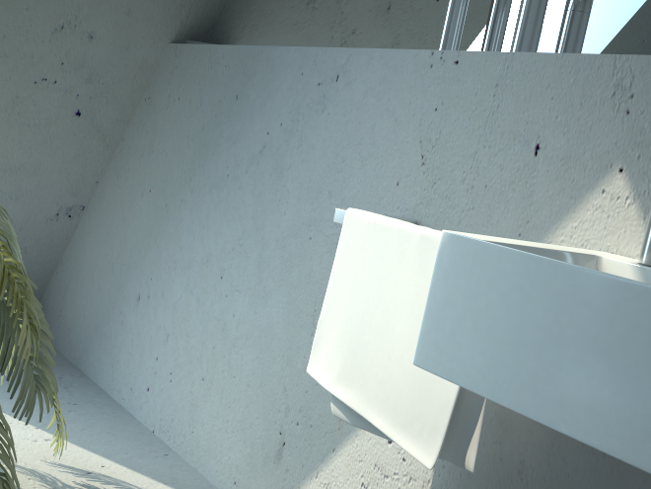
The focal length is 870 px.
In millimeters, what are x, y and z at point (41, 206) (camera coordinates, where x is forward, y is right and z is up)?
(3222, -1064, 141)

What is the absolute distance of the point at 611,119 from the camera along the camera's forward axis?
5.08 ft

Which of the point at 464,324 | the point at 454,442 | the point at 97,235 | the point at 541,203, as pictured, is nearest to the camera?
the point at 464,324

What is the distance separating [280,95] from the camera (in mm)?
2344

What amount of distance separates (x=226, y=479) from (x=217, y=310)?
0.47 metres

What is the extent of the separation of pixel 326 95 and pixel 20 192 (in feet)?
4.82

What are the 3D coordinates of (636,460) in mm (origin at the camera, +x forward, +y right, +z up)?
(1011, 350, -244)

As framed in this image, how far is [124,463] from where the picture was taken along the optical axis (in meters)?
2.45

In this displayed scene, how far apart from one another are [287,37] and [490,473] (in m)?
1.42

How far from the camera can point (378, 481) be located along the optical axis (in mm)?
1916

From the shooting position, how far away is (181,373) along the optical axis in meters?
2.63

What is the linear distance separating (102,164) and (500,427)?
200 centimetres

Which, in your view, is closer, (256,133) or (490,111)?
(490,111)

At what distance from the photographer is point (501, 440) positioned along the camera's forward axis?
1.67m

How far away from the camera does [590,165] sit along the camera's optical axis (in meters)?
1.57

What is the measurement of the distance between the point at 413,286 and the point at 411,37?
2.61 ft

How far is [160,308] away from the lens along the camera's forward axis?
109 inches

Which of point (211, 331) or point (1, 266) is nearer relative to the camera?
point (1, 266)

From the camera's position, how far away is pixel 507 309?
3.85 feet

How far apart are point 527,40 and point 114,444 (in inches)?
65.0

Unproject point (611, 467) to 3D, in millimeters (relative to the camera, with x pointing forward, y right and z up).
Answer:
(1485, 473, -371)

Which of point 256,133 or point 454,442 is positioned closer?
point 454,442

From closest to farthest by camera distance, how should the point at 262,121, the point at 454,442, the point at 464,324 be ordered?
the point at 464,324 < the point at 454,442 < the point at 262,121
